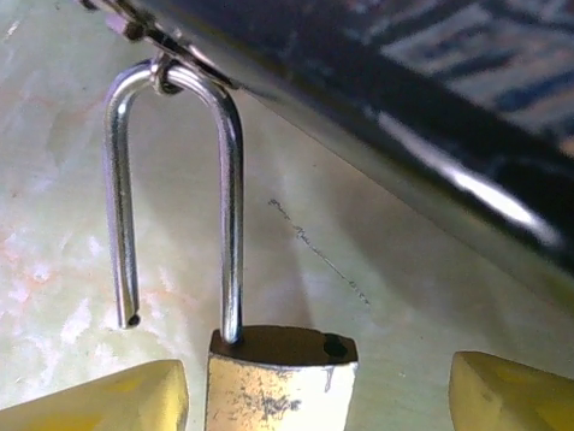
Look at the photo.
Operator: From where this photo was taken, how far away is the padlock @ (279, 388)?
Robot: Roughly 0.094 metres.
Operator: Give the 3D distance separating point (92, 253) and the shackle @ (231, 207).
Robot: Roughly 0.084 metres.
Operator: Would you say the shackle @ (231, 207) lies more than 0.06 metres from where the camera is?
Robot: Yes.
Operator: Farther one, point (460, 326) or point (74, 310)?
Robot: Point (74, 310).
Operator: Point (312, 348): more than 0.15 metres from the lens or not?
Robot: No.
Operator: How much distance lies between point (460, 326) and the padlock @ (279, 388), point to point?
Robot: Roughly 0.041 metres.
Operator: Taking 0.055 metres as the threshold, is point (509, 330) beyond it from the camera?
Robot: Yes.
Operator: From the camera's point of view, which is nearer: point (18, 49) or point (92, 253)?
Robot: Point (92, 253).
